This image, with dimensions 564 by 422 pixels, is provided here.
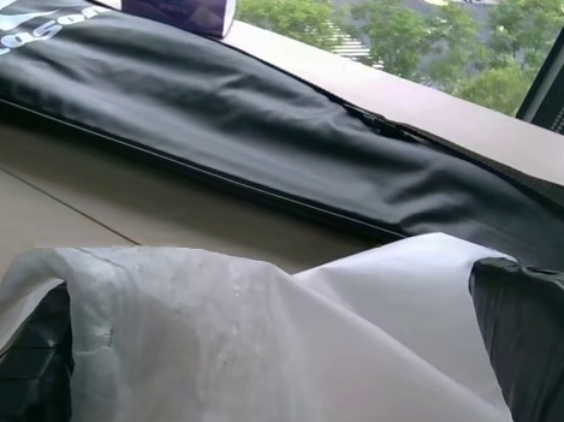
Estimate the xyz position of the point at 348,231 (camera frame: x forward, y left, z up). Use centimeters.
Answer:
(24.9, -3.4, -1.1)

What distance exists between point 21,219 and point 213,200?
0.094 m

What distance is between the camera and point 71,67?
300mm

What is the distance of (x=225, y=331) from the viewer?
0.093m

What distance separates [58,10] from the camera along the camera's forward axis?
0.362 meters

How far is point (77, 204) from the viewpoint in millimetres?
231

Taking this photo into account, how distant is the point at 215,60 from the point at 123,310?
0.933ft

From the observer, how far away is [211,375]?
8.6 centimetres

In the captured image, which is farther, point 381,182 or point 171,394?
point 381,182

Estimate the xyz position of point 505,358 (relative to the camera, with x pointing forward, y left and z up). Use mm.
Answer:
(88, -41, -27)

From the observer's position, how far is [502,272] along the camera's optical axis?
9.3 cm

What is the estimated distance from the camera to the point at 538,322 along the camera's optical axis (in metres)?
0.078

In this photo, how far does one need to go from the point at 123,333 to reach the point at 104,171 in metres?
0.198

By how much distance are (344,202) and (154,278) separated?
18.1 cm

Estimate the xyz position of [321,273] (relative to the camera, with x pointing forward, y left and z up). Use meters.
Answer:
(0.162, -0.013, -0.021)

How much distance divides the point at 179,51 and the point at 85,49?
0.065m

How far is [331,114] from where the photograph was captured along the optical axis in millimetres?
313

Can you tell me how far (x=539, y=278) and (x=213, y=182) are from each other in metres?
0.189

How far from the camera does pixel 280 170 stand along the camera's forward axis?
267 mm

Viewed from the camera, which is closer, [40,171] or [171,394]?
[171,394]

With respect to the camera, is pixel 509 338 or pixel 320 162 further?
pixel 320 162
